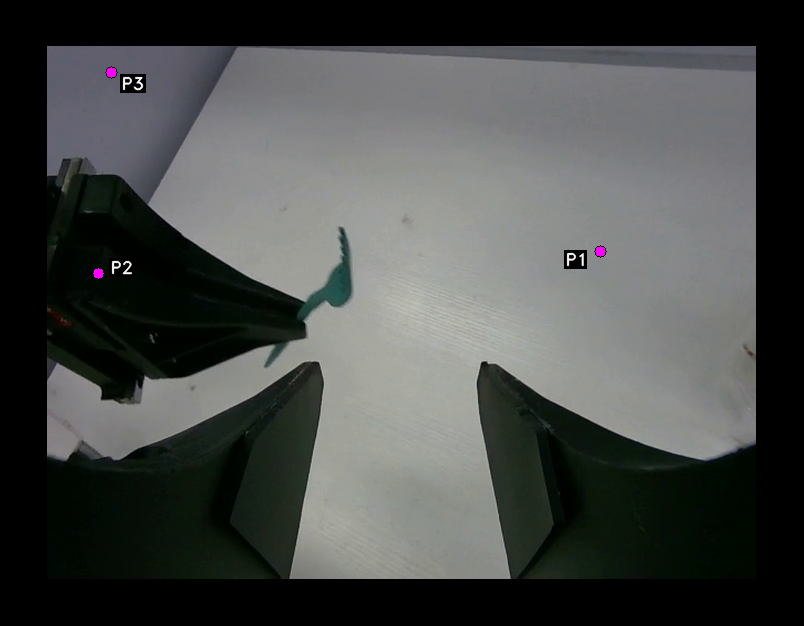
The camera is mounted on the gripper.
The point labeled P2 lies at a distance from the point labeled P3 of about 28 inches.
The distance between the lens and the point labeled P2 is 6 inches.
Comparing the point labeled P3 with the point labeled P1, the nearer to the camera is the point labeled P1.
